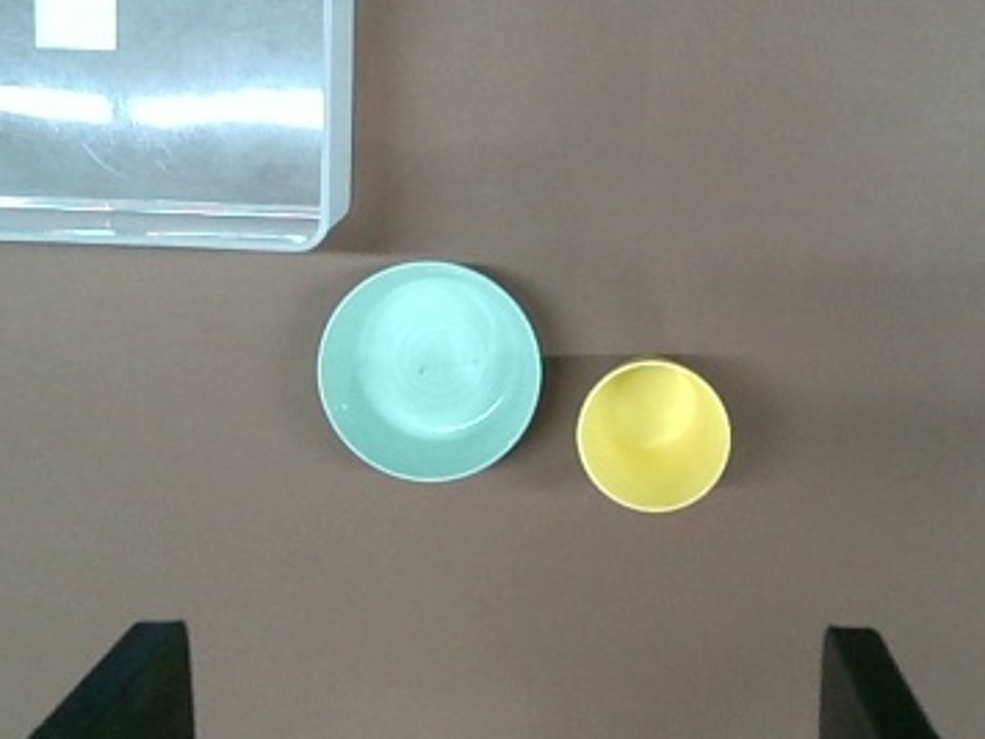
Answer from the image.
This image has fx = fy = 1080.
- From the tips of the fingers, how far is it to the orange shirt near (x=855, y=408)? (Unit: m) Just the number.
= Not in frame.
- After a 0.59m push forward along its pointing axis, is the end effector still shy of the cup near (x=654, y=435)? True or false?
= False.
